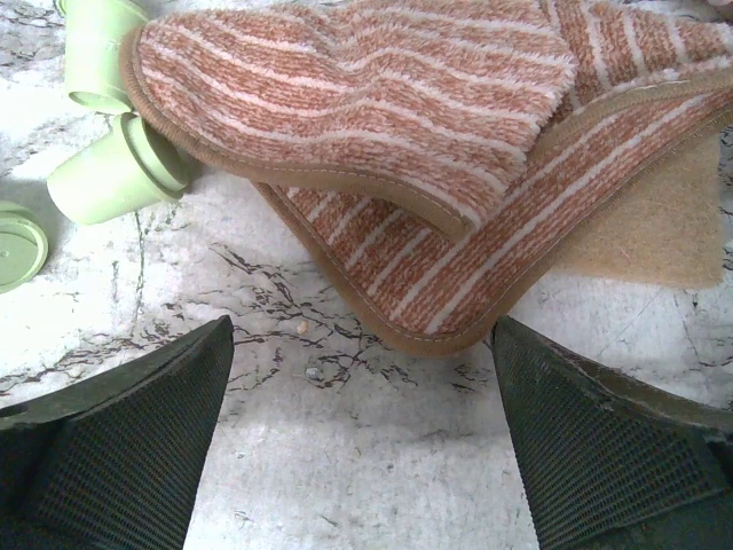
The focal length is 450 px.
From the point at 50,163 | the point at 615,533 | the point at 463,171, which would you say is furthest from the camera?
the point at 50,163

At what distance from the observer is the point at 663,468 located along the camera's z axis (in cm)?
6.2

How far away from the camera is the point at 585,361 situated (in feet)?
0.34

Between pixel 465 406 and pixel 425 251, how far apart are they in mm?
61

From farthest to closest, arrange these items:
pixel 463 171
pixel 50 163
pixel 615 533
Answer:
pixel 50 163 > pixel 463 171 > pixel 615 533

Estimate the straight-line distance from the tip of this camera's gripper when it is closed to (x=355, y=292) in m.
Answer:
0.03

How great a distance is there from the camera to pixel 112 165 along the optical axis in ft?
0.53

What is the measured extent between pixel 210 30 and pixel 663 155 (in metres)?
0.19

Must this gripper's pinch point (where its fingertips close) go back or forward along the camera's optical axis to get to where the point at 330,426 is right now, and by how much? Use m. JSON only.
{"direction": "forward", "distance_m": 0.021}

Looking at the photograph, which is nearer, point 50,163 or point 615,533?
point 615,533

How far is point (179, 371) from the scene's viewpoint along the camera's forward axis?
0.357ft

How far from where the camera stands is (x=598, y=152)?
0.586 ft

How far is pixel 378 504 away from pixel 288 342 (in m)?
0.07

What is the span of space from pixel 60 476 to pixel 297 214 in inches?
5.15

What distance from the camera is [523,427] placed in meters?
0.12

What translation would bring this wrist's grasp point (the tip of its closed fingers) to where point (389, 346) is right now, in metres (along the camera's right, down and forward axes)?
(0.014, 0.009, 0.028)

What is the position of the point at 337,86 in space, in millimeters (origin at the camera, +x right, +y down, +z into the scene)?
(-12, -73, 170)

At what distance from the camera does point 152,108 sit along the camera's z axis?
16.4 cm

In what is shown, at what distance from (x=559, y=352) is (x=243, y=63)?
0.16 m

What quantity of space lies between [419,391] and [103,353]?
12.5cm

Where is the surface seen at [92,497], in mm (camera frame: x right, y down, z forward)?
(-47, 37, 75)

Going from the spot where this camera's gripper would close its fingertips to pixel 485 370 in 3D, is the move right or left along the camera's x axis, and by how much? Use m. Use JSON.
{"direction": "right", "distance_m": 0.051}

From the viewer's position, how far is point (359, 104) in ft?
0.51

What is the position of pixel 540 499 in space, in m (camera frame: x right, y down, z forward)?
(0.041, 0.054, 0.108)

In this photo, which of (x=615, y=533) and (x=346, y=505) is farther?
(x=346, y=505)

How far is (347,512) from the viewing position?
163mm

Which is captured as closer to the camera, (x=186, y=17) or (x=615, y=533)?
(x=615, y=533)
